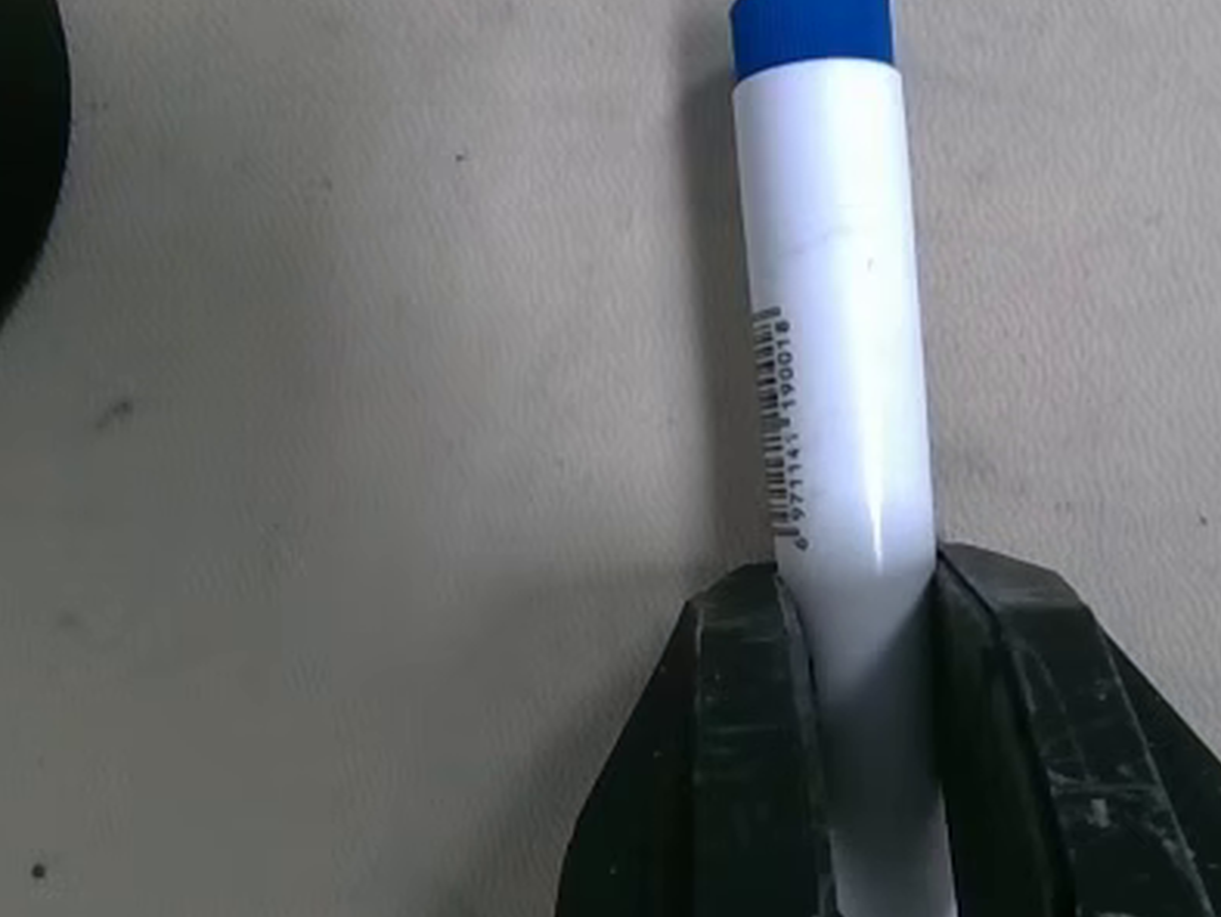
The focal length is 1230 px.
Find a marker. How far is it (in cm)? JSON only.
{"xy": [828, 302], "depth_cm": 9.6}
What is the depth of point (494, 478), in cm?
10.9
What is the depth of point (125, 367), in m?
0.112
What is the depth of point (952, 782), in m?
0.084
